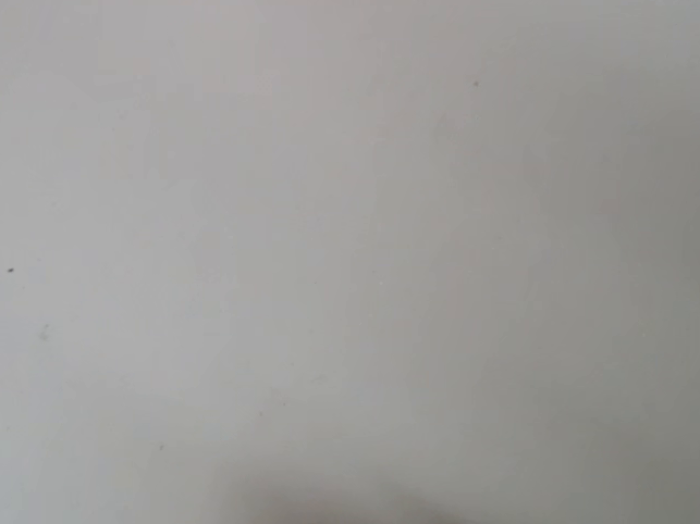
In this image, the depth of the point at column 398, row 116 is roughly 171 millimetres.
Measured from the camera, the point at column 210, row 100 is 172 millimetres away.
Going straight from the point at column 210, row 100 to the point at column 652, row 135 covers 94 millimetres.
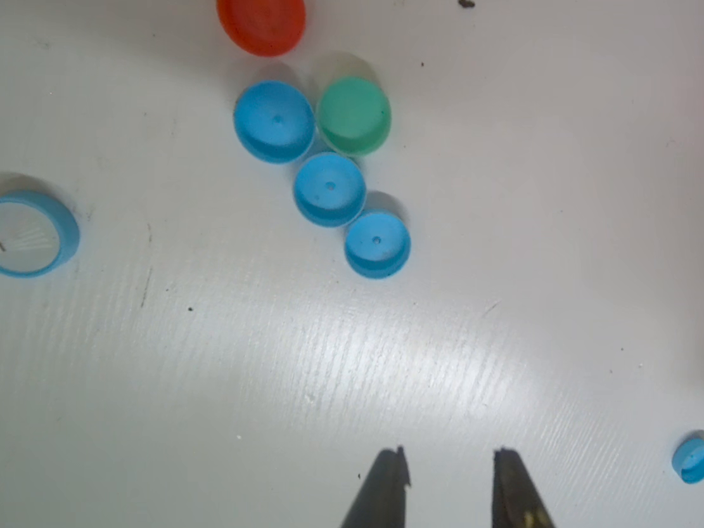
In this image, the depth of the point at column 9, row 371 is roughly 188 millimetres.
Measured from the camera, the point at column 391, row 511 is 78 millimetres away.
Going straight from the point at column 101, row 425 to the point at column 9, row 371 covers 35 millimetres.
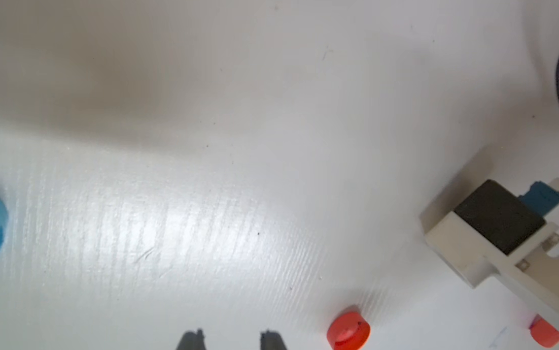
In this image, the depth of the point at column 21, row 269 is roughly 115 millimetres.
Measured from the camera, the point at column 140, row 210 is 128 millimetres away.
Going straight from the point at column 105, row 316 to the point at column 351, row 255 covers 127 millimetres.
